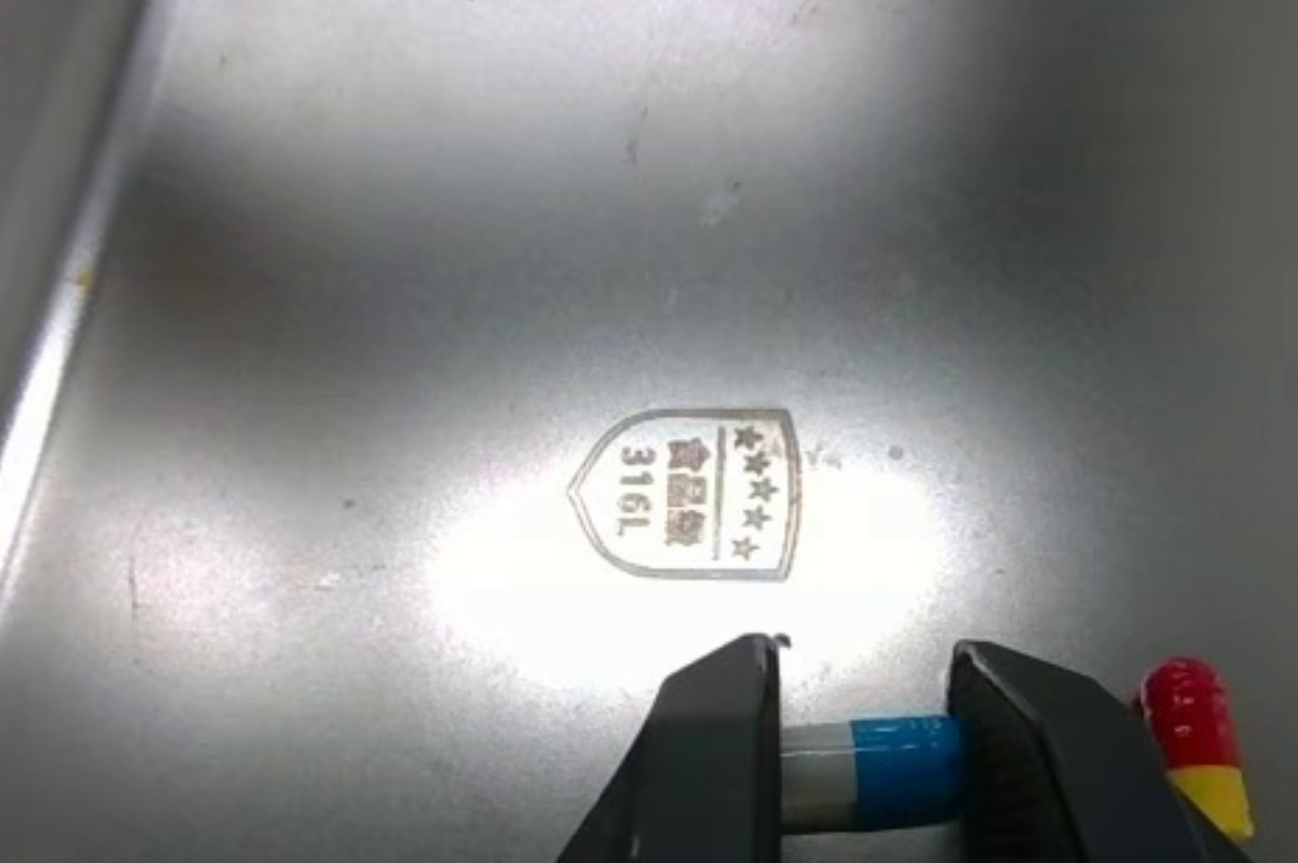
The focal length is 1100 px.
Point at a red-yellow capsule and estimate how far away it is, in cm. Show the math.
Pixel: (1181, 699)
Endpoints: (1164, 662), (1245, 838)
Span in the image = √((1245 − 1164)² + (838 − 662)²) = 194 px
Real span ≈ 1.8 cm
Distance = focal length × real span ÷ span in the image = 1100 × 1.8 ÷ 194 = 10.2 cm
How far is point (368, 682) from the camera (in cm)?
10.8
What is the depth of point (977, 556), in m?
0.11
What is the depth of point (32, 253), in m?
0.13
